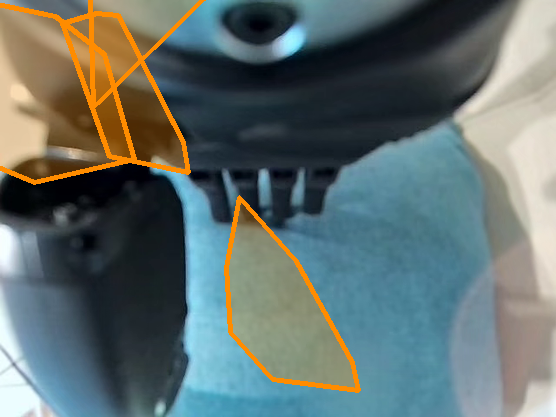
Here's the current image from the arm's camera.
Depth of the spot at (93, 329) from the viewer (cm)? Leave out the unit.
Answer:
6.3
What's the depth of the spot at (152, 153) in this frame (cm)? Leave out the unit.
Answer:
6.9
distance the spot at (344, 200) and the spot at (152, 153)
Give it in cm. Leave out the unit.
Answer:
13.8
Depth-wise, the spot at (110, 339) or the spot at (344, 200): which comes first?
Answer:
spot at (110, 339)
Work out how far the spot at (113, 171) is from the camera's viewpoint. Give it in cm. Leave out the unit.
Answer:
6.2
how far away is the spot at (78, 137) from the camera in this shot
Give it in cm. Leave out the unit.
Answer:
5.8
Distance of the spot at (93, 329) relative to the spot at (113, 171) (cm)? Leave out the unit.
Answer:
3.8
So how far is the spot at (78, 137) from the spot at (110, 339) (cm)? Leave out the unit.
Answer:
4.9
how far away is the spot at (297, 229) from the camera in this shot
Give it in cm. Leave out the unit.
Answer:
17.4
